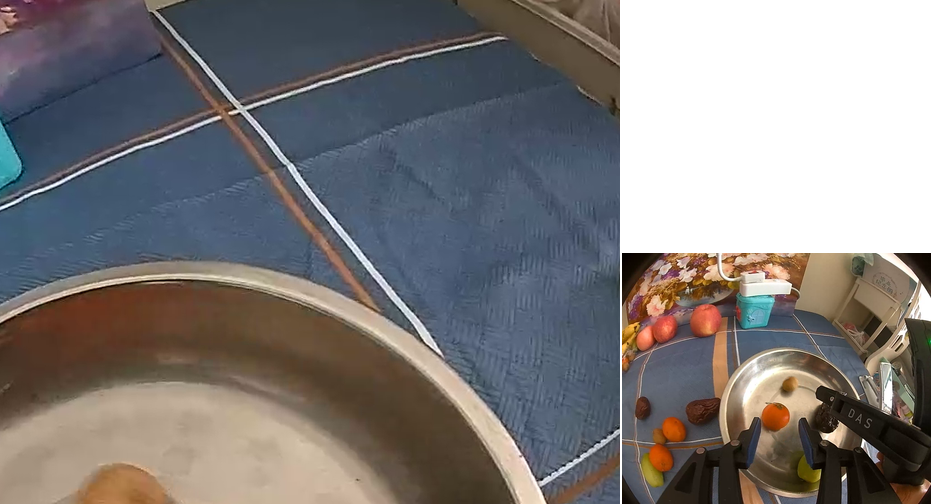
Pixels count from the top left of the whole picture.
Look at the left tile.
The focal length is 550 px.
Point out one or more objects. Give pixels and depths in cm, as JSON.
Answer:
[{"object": "steel bowl", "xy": [485, 414], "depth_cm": 13.1}, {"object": "small tan fruit", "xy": [126, 495], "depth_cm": 14.0}]

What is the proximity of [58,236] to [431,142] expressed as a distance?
0.173m

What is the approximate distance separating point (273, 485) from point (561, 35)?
1.155ft

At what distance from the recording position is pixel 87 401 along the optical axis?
0.548 feet

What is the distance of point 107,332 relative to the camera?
16.8 cm

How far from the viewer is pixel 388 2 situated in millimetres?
364

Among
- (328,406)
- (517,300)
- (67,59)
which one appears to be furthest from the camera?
(67,59)

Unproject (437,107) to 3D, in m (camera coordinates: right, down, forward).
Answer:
(0.067, -0.075, 0.272)

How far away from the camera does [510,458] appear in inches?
4.85

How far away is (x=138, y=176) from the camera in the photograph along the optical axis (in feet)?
0.813

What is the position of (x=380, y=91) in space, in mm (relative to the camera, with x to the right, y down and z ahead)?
(40, -85, 282)

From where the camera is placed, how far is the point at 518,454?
0.124 meters

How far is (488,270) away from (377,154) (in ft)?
0.248

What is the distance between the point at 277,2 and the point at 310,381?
0.306 m

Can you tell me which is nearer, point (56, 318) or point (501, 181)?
point (56, 318)

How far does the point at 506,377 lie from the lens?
0.566 ft

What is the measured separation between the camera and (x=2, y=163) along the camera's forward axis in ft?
0.824

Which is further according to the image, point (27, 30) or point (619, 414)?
point (27, 30)
